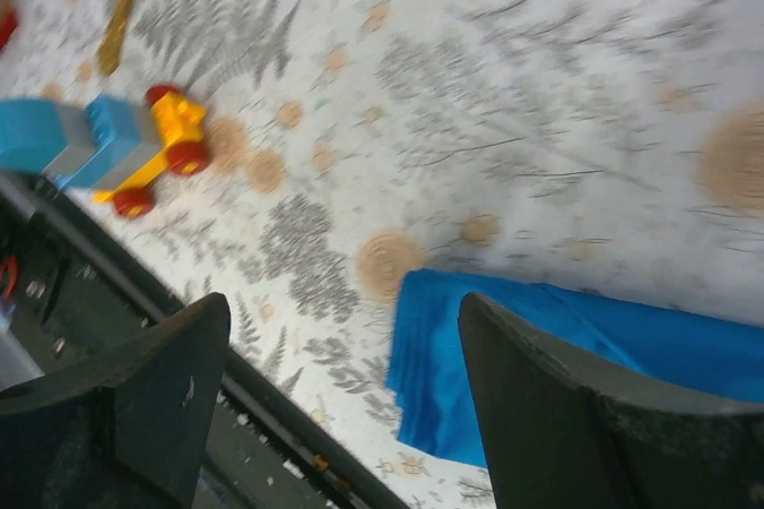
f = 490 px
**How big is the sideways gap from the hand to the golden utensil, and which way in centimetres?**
left 18.9

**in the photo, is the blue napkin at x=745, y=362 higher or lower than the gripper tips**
lower

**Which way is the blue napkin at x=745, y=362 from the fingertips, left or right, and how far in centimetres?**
right 15.2

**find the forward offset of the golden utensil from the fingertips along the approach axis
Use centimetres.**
28.6

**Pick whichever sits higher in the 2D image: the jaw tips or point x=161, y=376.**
the jaw tips

